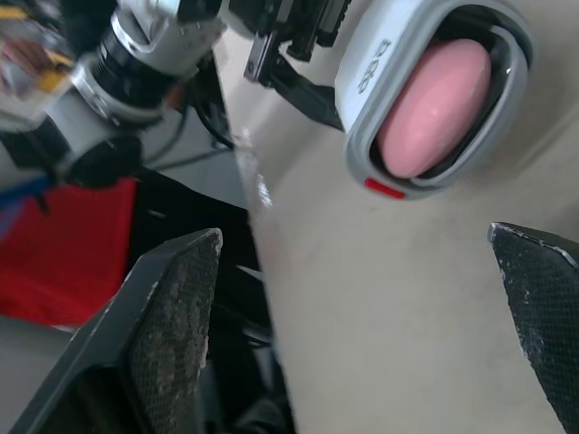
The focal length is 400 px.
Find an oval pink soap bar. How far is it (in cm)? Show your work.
Pixel: (435, 109)
Endpoints: (396, 176), (476, 42)
Span in pixels = √((476 - 396)² + (176 - 42)²) = 156 px
Real span ≈ 4.8 cm
Depth = focal length · real span / span in pixels = 400 · 4.8 / 156 = 12.3 cm
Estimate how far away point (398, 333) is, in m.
0.173
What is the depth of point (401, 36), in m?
0.122
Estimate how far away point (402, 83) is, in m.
0.126
